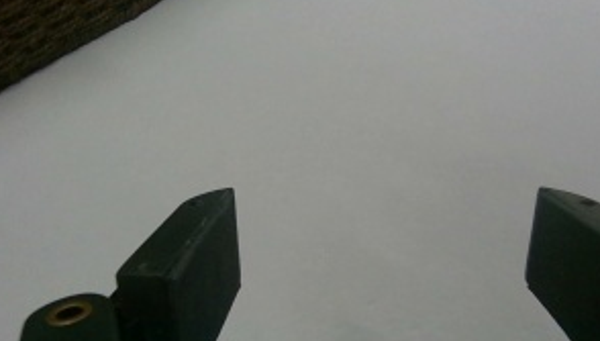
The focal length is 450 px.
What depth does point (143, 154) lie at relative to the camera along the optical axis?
272mm

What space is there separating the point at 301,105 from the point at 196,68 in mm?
91

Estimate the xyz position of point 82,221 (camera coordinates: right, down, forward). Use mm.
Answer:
(-116, 28, 249)

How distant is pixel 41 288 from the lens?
0.23 m

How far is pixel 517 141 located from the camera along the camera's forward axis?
21.7 cm

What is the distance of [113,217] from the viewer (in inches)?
9.68

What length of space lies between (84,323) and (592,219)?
8.9cm

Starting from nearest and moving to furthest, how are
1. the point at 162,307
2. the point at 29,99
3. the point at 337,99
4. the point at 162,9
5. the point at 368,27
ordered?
the point at 162,307 < the point at 337,99 < the point at 368,27 < the point at 29,99 < the point at 162,9

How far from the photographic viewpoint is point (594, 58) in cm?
24.3

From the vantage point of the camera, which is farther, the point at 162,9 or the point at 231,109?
the point at 162,9

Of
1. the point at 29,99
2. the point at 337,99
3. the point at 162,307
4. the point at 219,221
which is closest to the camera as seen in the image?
the point at 162,307

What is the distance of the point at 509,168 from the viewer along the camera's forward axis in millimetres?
208

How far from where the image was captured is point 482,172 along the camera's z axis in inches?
8.29

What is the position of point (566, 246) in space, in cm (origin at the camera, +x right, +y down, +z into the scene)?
(5.4, 1.5, 8.4)

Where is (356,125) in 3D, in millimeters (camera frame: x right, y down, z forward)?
(32, -25, 249)

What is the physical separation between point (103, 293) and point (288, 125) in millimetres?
129

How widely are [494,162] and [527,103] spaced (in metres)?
0.05

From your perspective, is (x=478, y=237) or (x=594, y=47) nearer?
(x=478, y=237)

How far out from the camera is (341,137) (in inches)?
9.66

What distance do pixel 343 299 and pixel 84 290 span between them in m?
0.13

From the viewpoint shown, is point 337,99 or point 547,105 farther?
point 337,99

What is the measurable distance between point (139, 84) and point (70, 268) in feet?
0.46

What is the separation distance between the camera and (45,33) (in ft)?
1.14
